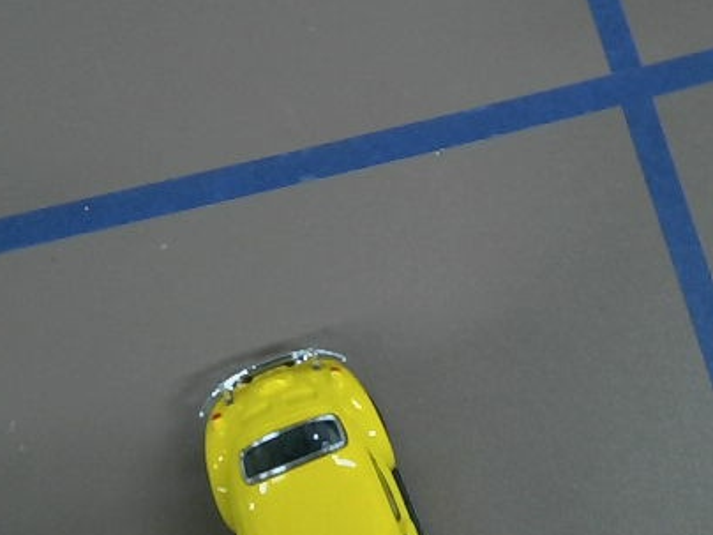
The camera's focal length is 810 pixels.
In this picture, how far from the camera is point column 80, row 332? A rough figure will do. 23 centimeters
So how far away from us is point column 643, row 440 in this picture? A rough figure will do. 23 centimeters
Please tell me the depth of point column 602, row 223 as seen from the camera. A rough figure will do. 24 centimeters
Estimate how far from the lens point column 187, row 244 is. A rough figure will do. 23 centimeters
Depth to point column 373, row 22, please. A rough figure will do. 24 centimeters
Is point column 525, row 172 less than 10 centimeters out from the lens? no
